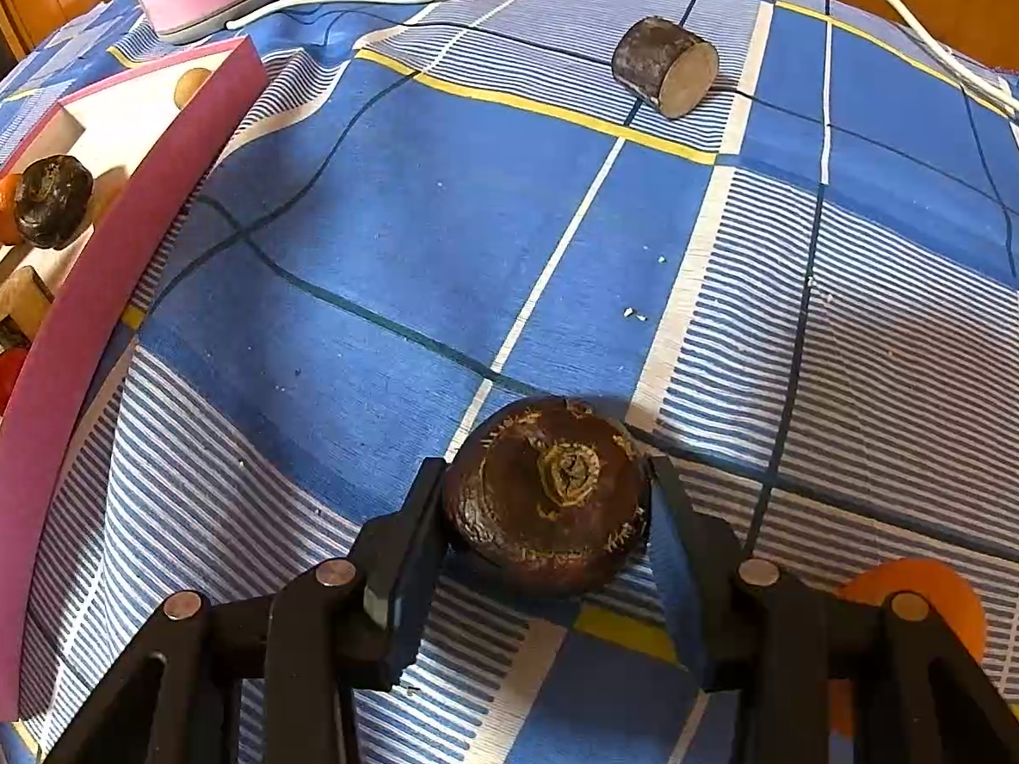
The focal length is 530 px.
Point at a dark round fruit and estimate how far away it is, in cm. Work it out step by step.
Location: (544, 493)
Endpoints: (472, 432), (628, 555)
Apparent size = √((628 - 472)² + (555 - 432)²) = 199 px
Physical size ≈ 4.1 cm
Depth = focal length × physical size / apparent size = 530 × 4.1 / 199 = 10.9 cm
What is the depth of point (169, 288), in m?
0.12
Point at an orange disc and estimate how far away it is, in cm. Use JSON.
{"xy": [931, 579], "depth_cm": 7.8}
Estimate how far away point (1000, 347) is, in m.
0.14
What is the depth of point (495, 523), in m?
0.10
